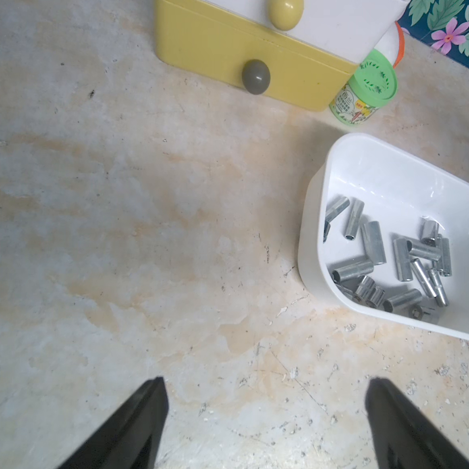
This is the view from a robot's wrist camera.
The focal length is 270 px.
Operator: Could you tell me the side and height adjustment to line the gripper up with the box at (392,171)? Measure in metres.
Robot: Right by 0.136 meters, up by 0.012 meters
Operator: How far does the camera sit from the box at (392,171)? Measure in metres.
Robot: 0.309 meters
